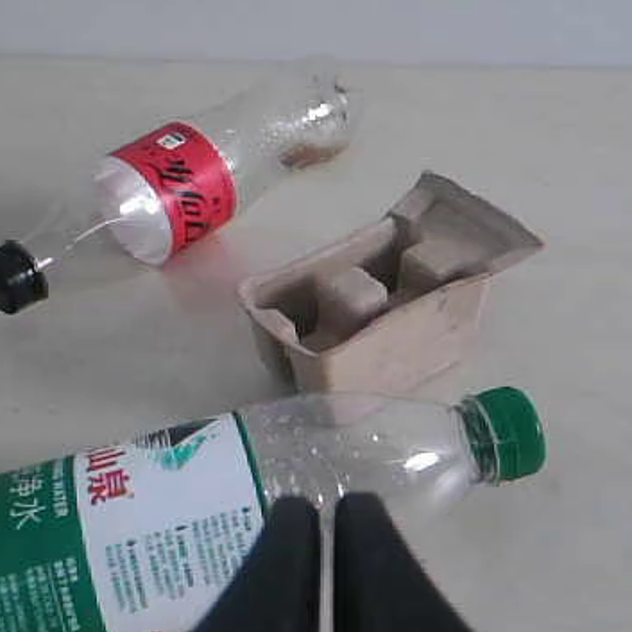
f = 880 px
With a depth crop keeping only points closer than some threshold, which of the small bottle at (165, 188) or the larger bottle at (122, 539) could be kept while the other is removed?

the larger bottle

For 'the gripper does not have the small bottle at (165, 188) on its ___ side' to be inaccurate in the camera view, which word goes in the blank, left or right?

left

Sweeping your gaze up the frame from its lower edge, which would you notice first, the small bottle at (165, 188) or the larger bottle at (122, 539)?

the larger bottle

